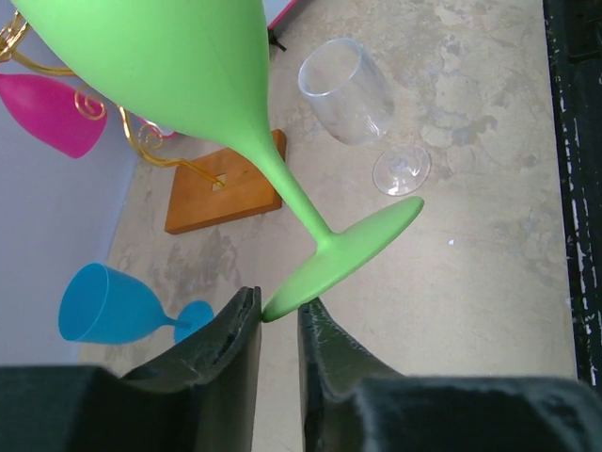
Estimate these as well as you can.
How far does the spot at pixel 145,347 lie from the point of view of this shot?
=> 587mm
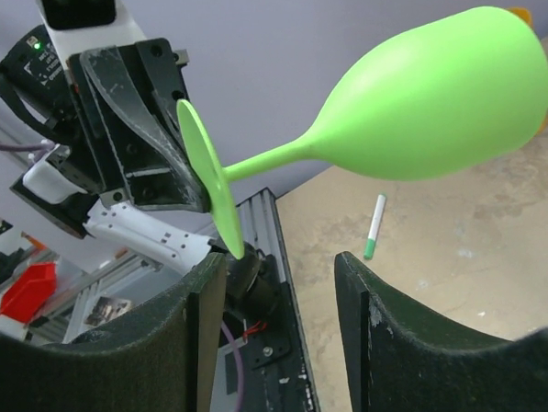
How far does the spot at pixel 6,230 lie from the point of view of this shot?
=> 1517mm
